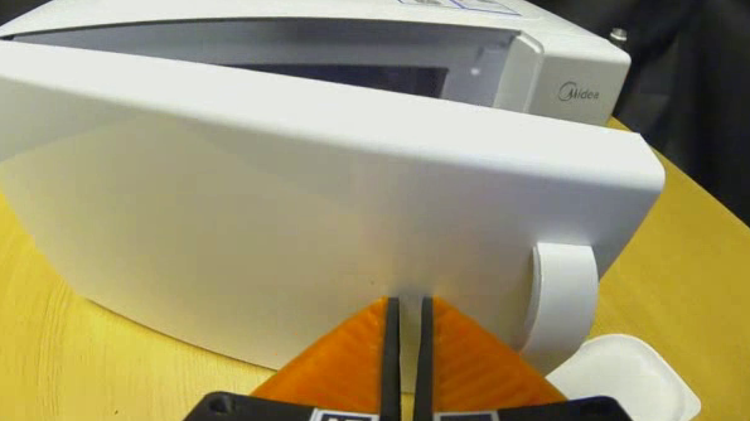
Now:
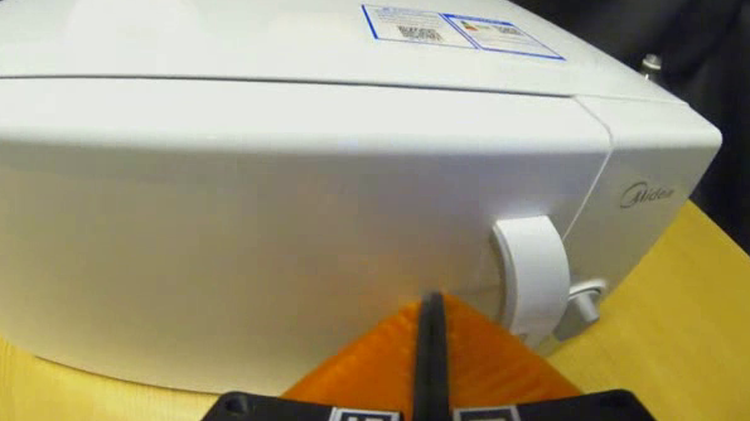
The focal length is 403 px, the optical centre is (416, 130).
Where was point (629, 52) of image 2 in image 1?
[600, 26]
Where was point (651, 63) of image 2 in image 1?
[617, 35]
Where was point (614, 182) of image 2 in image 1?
[553, 76]
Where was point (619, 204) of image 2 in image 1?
[561, 94]
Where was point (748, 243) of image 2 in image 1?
[731, 204]
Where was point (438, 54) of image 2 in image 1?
[443, 11]
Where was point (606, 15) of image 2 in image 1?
out of view
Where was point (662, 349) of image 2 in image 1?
[641, 264]
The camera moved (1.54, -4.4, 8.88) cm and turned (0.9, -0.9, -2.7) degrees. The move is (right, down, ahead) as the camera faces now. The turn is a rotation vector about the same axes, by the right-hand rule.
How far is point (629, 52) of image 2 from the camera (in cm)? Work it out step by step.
In image 1: (600, 26)
Lens distortion: too large to triangulate
Estimated depth ≈ 60.3 cm
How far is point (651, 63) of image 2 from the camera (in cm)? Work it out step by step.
In image 1: (617, 35)
Lens distortion: too large to triangulate
Estimated depth ≈ 48.6 cm
